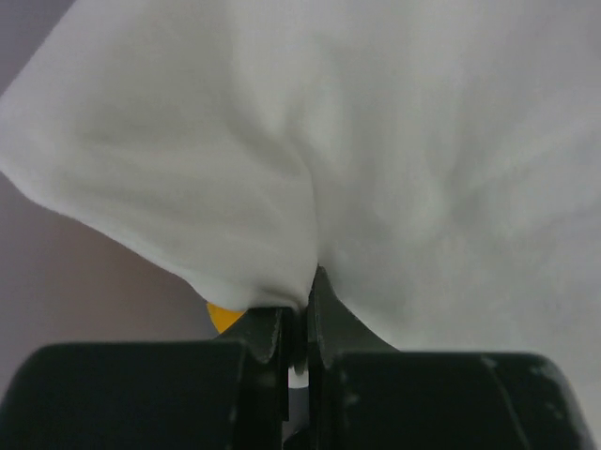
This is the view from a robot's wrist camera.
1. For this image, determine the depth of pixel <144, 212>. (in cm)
13.2 cm
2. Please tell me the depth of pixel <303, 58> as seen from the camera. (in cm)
14.4 cm
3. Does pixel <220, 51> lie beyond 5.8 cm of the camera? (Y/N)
Y
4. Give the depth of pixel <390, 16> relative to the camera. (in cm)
13.3 cm
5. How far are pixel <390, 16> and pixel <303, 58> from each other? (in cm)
3.5 cm
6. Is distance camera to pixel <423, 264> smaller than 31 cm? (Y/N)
Y
